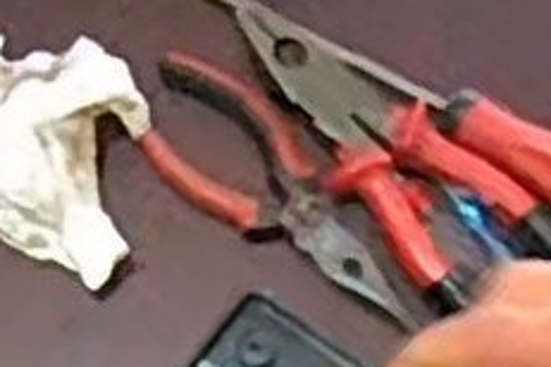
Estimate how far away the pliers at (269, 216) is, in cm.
61.5
